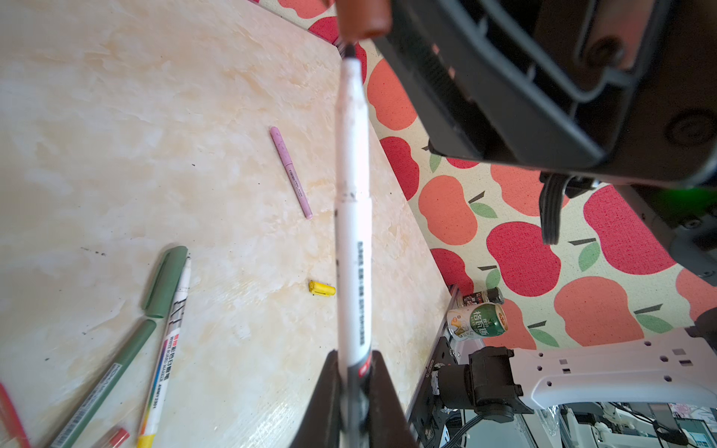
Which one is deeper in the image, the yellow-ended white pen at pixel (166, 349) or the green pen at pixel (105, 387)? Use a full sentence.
Of the green pen at pixel (105, 387) and the yellow-ended white pen at pixel (166, 349), the camera is farther from the yellow-ended white pen.
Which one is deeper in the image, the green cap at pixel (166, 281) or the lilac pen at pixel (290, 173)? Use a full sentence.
Of the lilac pen at pixel (290, 173) and the green cap at pixel (166, 281), the camera is farther from the lilac pen.
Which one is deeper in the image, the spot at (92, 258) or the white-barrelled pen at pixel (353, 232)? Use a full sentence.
Of the white-barrelled pen at pixel (353, 232) and the spot at (92, 258), the camera is farther from the spot at (92, 258).
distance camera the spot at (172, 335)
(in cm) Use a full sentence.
The range from the camera to the spot at (172, 335) is 20.3 cm.
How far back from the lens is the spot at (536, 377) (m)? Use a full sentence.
Relative to the camera, the spot at (536, 377) sits at a depth of 0.345 m.
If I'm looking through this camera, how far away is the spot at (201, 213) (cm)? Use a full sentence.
The spot at (201, 213) appears at a camera distance of 26.3 cm.
